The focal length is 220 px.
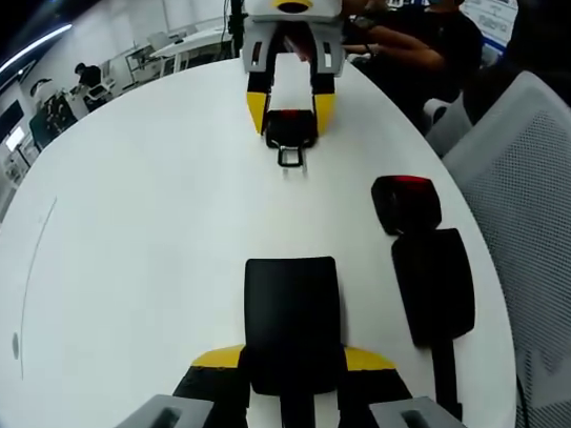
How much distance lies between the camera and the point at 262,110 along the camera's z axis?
208 millimetres

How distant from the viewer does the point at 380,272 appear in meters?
0.140

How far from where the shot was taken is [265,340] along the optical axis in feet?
0.302

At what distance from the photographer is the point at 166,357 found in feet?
0.361

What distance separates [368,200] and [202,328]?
16.0 cm

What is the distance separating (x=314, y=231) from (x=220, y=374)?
0.116m

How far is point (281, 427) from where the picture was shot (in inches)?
3.34

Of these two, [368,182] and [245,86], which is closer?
[368,182]

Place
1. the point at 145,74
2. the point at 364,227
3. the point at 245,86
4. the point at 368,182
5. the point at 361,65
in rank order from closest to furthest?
the point at 364,227, the point at 368,182, the point at 245,86, the point at 361,65, the point at 145,74

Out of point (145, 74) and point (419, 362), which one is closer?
point (419, 362)

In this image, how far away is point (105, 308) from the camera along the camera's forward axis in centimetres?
12.7

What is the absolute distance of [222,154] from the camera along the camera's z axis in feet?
0.713

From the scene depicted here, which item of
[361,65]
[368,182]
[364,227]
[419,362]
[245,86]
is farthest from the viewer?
[361,65]

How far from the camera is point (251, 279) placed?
107 mm

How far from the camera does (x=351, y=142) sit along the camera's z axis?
223 mm

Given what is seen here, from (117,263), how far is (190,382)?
0.146 metres

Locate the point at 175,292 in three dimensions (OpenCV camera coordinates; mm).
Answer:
(-79, 54, 137)

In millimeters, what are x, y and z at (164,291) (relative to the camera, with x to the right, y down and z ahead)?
(-88, 54, 137)

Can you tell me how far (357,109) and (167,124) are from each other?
264 millimetres

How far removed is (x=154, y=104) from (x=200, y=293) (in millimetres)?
383

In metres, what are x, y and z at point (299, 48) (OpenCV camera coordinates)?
(0.014, -0.188, 0.201)

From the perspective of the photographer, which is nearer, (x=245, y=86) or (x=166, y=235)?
(x=166, y=235)

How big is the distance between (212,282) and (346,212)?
112 mm
